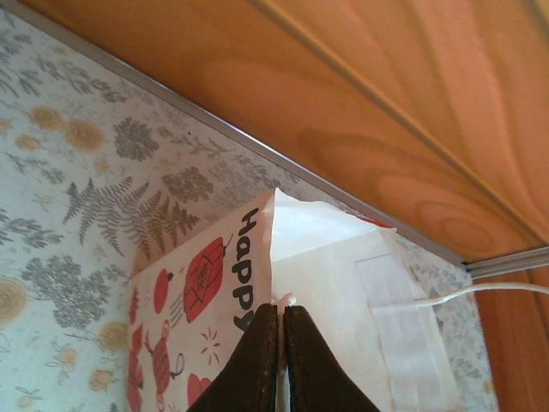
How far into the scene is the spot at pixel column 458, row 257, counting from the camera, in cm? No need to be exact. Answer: Roughly 93 centimetres.
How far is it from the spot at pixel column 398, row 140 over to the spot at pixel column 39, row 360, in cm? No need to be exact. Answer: roughly 57 centimetres
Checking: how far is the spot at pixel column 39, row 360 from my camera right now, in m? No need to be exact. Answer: Close to 0.30 metres.
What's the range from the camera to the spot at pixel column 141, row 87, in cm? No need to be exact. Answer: Around 46 centimetres.
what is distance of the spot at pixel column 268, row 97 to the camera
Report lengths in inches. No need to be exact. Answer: Depth: 21 inches.
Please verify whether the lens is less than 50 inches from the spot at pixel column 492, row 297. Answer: Yes
